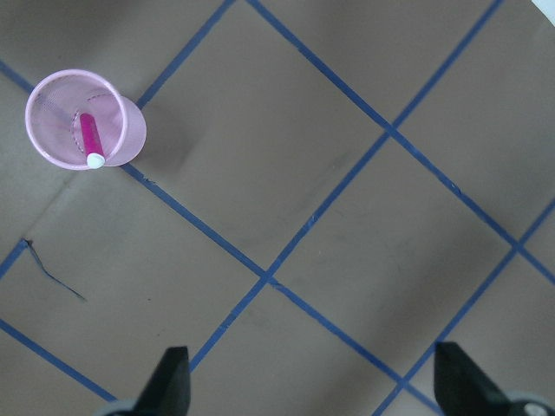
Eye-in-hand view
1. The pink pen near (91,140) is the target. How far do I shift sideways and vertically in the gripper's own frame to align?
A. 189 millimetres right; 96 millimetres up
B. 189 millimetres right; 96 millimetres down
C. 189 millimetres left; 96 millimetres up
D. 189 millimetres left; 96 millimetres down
C.
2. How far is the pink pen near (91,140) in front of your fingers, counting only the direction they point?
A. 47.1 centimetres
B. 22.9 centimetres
B.
